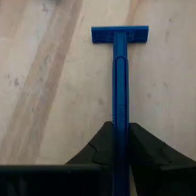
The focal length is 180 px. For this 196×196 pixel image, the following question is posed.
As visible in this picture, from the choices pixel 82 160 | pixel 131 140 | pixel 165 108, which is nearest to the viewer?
pixel 82 160

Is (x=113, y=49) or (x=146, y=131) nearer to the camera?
(x=146, y=131)

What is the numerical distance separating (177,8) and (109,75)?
76 mm

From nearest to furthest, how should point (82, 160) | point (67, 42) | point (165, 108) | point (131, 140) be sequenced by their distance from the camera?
point (82, 160) < point (131, 140) < point (165, 108) < point (67, 42)

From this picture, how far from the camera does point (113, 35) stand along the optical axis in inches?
4.86

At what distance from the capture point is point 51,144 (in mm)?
111

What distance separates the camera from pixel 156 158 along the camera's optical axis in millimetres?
62

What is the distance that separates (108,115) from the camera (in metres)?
0.113

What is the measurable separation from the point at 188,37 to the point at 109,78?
0.065 m

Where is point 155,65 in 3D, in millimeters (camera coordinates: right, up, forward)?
(40, 22, 120)

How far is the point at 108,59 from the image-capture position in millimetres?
125

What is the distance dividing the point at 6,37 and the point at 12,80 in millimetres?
38

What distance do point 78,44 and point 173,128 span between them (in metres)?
0.087

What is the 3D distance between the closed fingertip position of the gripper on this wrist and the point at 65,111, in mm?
38

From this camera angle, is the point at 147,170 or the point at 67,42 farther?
the point at 67,42

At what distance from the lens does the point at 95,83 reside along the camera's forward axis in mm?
120

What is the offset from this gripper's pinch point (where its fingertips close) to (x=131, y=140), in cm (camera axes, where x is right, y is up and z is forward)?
(0.3, -0.2, -2.1)

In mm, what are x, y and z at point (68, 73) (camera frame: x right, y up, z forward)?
(-20, 17, 124)

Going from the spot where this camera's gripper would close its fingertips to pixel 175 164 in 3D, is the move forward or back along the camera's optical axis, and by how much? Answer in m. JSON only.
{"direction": "back", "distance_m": 0.051}

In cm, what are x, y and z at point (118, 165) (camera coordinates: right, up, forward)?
(1.1, -3.6, 9.5)

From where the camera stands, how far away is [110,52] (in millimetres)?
126

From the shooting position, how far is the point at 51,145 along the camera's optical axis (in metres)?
0.111

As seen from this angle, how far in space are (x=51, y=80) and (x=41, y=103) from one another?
17 mm

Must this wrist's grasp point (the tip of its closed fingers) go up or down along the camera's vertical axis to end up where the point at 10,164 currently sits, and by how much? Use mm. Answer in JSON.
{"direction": "down", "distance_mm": 22}

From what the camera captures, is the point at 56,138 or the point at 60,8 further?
the point at 60,8

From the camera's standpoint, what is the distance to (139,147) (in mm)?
75

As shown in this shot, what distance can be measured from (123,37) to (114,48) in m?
0.010
